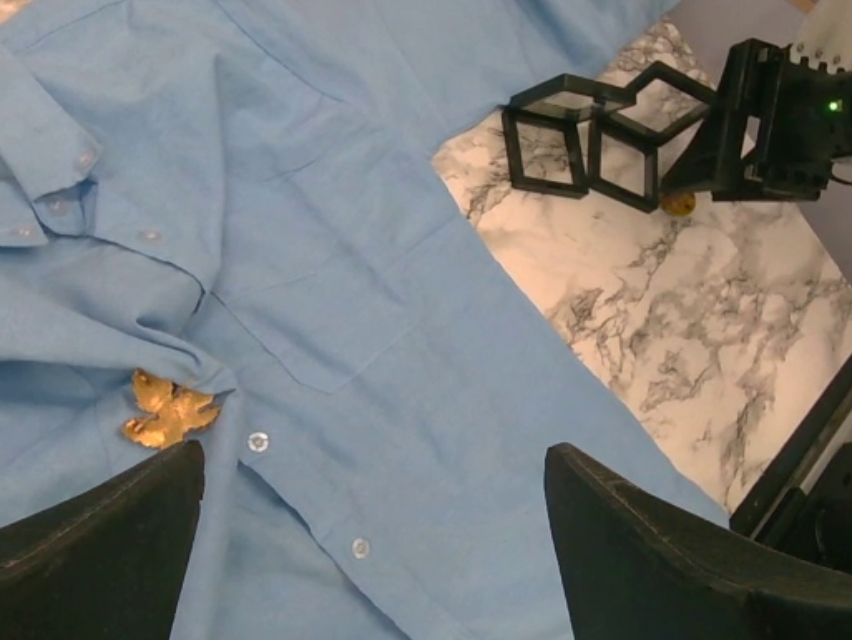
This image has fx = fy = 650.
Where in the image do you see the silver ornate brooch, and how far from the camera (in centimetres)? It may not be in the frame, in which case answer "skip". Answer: skip
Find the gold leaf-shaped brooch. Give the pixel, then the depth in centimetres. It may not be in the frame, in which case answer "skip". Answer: x=168, y=414, 30.6 cm
